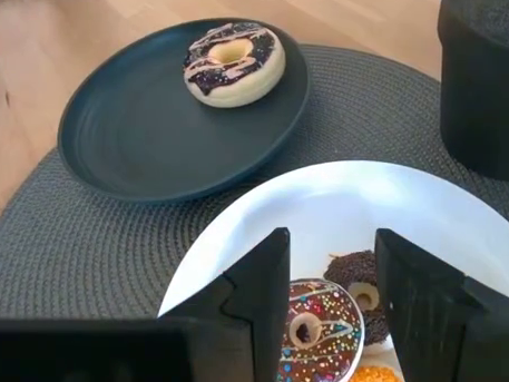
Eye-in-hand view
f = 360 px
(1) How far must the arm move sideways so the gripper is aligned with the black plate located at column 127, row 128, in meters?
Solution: 0.157 meters left.
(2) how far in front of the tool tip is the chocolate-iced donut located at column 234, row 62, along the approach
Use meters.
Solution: 0.199 meters.
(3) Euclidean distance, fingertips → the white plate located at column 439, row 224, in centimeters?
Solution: 12.2 centimeters.
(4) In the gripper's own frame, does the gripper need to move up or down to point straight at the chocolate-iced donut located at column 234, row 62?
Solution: Up.
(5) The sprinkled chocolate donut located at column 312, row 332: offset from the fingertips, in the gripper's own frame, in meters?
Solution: 0.007 meters left, 0.057 meters down, 0.026 meters forward.
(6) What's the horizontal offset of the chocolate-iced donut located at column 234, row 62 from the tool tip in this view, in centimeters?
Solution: 6.6 centimeters left.
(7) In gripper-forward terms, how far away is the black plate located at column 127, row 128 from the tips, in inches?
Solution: 7.8 inches.
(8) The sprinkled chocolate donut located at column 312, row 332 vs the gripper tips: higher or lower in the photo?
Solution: Lower.
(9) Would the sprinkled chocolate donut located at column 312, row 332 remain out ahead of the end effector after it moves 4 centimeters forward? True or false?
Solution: False.
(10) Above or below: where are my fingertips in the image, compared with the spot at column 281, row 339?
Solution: Above.
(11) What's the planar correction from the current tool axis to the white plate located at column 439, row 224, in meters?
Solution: 0.068 meters right, 0.040 meters down.
